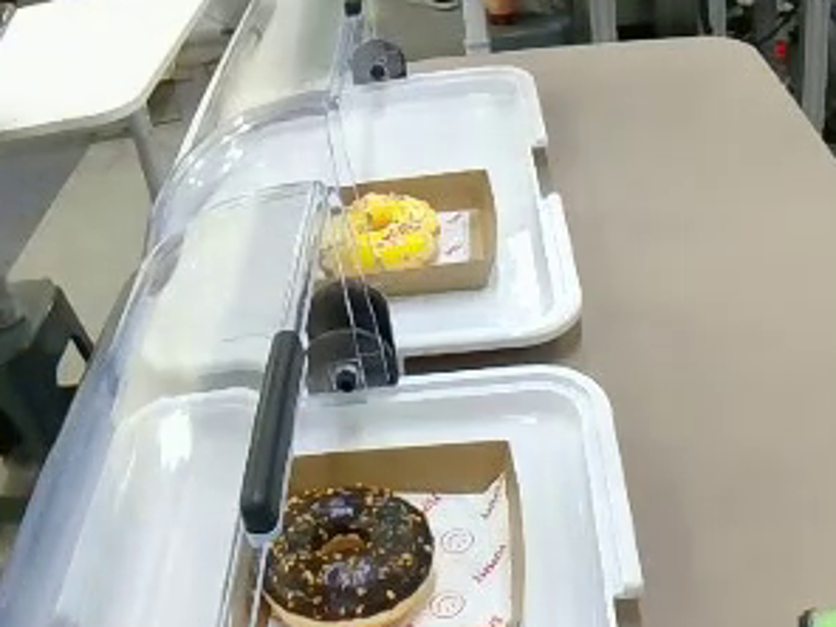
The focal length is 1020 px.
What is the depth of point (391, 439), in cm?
60.1
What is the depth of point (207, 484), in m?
0.589
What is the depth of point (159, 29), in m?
1.375
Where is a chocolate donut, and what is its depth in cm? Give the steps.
Position in the image: (351, 552)
Edge pixels: (269, 562), (430, 562)
Size in the image = 430 - 269 = 161 px
Real size ≈ 8.3 cm
Distance = focal length * real size / size in the image = 1020 * 8.3 / 161 = 52.6 cm
